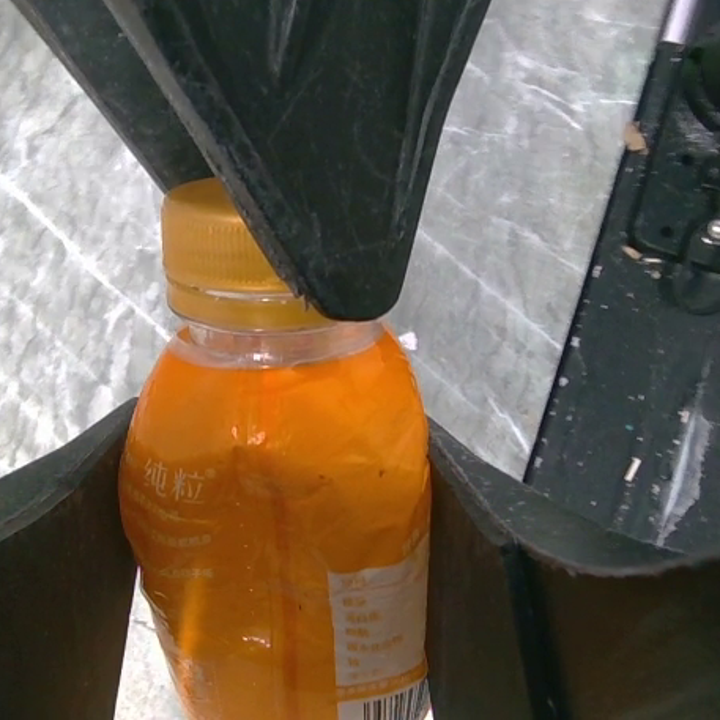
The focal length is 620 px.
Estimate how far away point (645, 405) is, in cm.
29.4
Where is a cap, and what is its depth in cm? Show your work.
Location: (224, 285)
Edges: (164, 204), (261, 330)
Size in the image = √((261 - 164)² + (330 - 204)²) = 159 px
Actual size ≈ 2.7 cm
Distance = focal length × actual size / size in the image = 620 × 2.7 / 159 = 10.5 cm
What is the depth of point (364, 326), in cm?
10.7
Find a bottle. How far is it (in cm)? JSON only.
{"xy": [273, 482], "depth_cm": 9.6}
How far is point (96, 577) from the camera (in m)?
0.061
